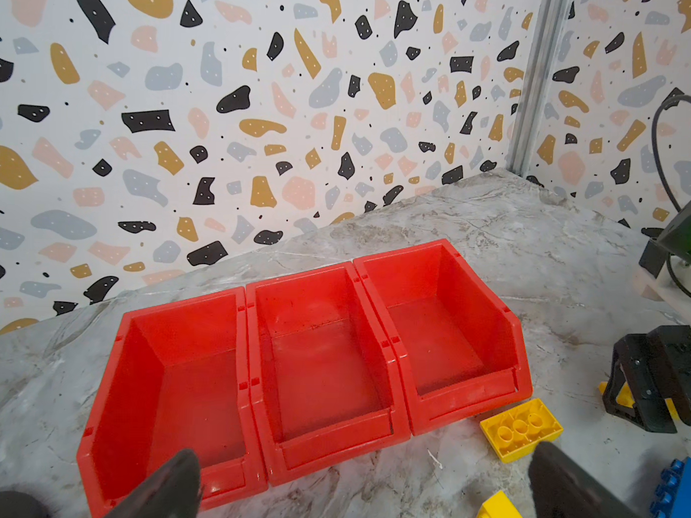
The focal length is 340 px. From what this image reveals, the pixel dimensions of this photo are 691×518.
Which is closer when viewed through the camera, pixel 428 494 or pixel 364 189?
pixel 428 494

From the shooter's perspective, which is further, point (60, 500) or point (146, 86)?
point (146, 86)

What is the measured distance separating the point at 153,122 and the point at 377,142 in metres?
0.335

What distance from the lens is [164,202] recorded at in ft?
1.622

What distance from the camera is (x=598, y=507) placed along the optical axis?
63 mm

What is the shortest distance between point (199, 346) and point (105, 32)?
33.4 centimetres

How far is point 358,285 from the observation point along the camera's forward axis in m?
0.351

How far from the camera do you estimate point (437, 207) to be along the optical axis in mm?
618

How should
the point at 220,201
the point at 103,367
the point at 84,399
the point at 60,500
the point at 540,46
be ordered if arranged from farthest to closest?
the point at 540,46, the point at 220,201, the point at 103,367, the point at 84,399, the point at 60,500

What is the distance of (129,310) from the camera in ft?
1.551

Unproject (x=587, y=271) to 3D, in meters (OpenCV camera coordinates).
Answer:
(0.342, 0.017, 0.453)

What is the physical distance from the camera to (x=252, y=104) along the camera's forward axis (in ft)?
1.594

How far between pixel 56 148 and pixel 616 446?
655 mm

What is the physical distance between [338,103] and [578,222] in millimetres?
437

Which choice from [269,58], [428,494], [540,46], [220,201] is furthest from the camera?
[540,46]

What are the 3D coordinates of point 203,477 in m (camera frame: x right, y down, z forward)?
(-0.103, 0.149, 0.243)

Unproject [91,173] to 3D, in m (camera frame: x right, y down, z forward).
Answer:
(-0.314, -0.098, 0.441)

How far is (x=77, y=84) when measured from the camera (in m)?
0.398

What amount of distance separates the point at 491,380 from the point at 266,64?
45.5 centimetres

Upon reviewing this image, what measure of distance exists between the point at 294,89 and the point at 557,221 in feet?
1.528

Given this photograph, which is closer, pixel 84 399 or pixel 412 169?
pixel 84 399

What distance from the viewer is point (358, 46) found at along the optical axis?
1.671 feet

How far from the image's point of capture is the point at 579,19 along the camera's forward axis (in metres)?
0.586
